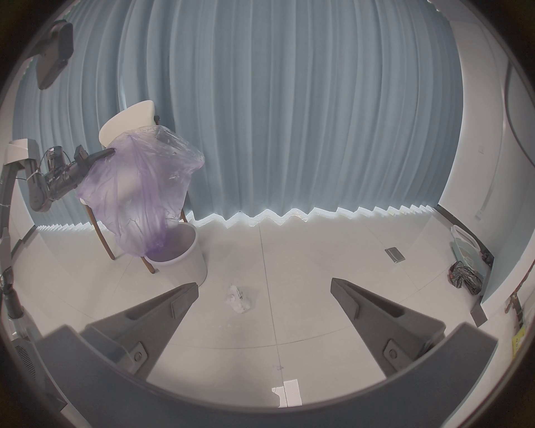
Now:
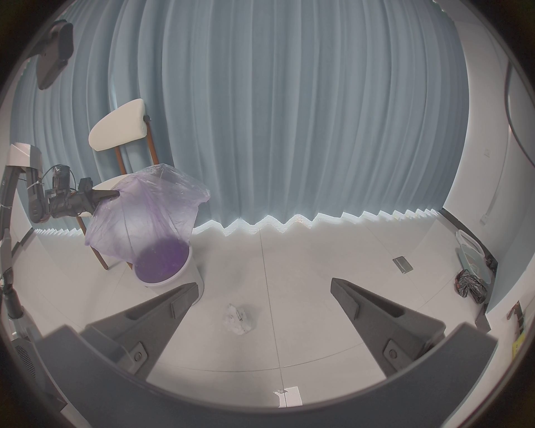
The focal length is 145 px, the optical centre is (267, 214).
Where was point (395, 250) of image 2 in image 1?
[389, 243]
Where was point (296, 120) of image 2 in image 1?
[291, 121]
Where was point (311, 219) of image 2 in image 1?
[307, 213]
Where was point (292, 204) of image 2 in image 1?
[288, 198]
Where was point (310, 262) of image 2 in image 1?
[306, 251]
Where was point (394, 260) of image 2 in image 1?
[387, 250]
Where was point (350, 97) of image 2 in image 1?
[342, 99]
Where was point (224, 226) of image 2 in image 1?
[226, 218]
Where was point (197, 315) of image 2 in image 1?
[200, 297]
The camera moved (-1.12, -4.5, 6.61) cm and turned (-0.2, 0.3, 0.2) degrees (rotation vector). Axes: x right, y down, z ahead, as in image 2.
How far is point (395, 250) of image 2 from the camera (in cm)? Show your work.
In image 1: (389, 243)
Lens distortion: too large to triangulate
Estimated depth ~ 72.5 cm
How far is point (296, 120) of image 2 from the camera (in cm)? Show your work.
In image 1: (291, 121)
Lens distortion: too large to triangulate
Estimated depth ~ 58.2 cm
